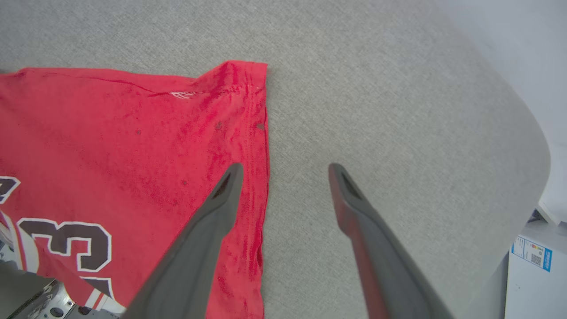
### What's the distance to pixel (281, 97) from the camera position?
It's 20.7 cm away.

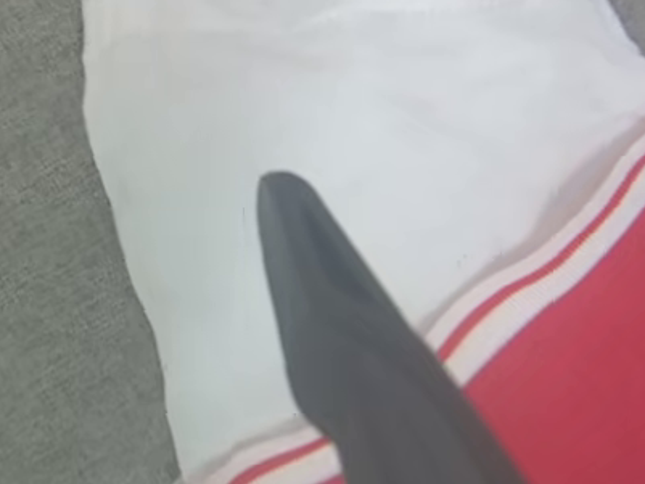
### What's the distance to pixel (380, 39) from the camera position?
It's 20.6 cm away.

